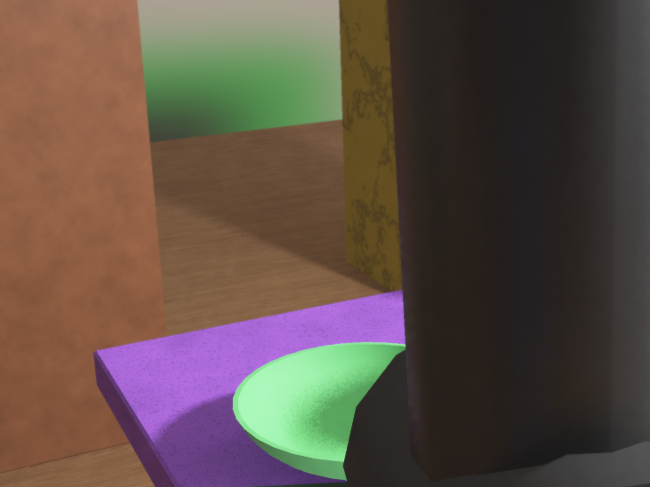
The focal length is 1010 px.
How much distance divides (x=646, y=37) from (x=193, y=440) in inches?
16.97

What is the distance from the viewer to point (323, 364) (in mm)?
638

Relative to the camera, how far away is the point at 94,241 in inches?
76.04

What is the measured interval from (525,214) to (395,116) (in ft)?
0.156

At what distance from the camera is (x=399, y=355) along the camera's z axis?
34.2 centimetres

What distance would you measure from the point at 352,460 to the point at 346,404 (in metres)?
0.283

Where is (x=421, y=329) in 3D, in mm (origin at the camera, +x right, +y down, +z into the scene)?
(26, 23, 272)

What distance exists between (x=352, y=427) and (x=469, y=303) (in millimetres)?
109

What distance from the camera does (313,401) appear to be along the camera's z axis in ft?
2.040

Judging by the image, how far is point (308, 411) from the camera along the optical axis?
0.614m

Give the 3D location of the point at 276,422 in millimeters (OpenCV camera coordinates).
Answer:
(-29, 105, 594)

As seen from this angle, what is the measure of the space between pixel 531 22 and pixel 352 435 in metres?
0.171

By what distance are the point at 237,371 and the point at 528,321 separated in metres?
0.458

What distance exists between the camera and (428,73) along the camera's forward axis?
0.244 meters

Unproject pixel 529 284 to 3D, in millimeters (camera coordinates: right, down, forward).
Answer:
(50, 10, 245)

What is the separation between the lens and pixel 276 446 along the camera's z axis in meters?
0.523

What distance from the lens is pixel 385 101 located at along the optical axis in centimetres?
270.8

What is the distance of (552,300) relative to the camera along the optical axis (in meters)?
0.245
